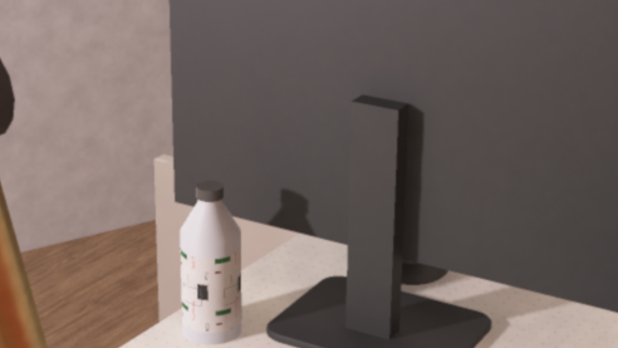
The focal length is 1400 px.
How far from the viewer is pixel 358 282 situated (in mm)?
1543

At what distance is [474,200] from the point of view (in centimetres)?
146.7

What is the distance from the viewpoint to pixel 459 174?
1.465 metres

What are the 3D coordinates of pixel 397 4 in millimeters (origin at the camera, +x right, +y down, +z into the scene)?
(91, -174, 1434)

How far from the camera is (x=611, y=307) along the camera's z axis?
4.687 feet

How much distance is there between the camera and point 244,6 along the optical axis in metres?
1.529

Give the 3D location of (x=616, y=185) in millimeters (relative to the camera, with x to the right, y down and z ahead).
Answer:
(303, 11, 1381)

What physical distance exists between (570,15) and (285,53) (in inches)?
12.97

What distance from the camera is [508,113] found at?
55.65 inches

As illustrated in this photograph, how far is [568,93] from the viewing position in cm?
137.4

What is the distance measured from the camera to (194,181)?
64.83 inches
